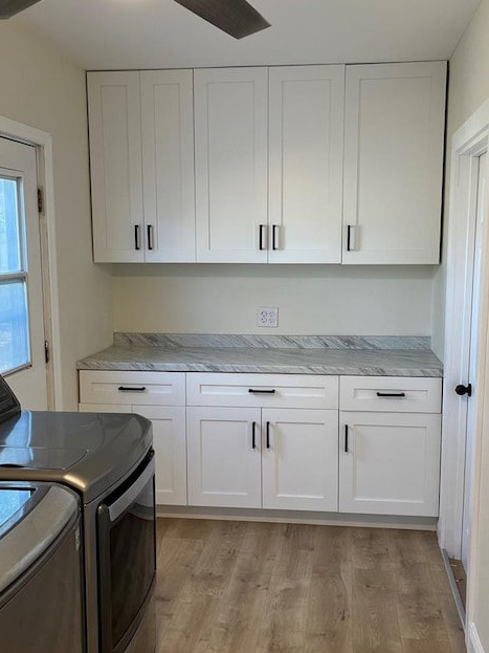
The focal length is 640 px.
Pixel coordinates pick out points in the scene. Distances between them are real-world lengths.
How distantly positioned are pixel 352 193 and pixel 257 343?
3.55 feet

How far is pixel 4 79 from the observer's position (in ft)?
8.86

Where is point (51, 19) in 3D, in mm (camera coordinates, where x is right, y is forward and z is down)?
(-816, 2741, -1301)

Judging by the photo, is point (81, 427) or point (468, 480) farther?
point (468, 480)

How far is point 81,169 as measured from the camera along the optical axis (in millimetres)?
3559

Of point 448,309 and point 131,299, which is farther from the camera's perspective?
point 131,299

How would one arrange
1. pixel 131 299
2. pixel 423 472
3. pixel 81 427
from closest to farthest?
pixel 81 427 → pixel 423 472 → pixel 131 299

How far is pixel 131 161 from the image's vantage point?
364cm

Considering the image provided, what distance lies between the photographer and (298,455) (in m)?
3.45

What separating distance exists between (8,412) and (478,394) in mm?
1674

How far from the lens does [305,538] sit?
3.38m

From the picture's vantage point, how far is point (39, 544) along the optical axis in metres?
1.45

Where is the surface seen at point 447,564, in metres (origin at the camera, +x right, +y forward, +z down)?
(0.98, 3.05, 1.15)

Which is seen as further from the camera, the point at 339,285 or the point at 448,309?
the point at 339,285

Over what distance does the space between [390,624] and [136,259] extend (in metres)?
2.31

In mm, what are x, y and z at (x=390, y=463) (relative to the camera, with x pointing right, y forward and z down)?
(775, 3371, 730)

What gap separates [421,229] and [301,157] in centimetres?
76

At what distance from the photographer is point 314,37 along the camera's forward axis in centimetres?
293

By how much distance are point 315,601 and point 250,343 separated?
163 centimetres

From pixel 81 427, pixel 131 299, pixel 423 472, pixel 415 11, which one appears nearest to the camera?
pixel 81 427

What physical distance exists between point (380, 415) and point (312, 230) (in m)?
1.07

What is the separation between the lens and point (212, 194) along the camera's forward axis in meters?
3.59

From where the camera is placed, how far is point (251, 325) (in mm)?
3954
